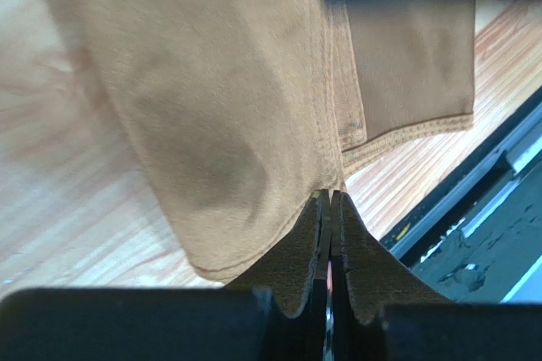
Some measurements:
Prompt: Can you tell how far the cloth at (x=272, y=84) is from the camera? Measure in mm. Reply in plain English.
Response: Approximately 176 millimeters.

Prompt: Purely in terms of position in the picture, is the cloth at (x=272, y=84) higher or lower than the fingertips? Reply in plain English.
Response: The cloth at (x=272, y=84) is higher in the picture.

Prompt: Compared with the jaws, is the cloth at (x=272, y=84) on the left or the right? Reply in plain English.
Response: Left, that's it.

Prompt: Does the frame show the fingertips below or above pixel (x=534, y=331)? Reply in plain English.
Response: The fingertips appear above pixel (x=534, y=331) in the frame.

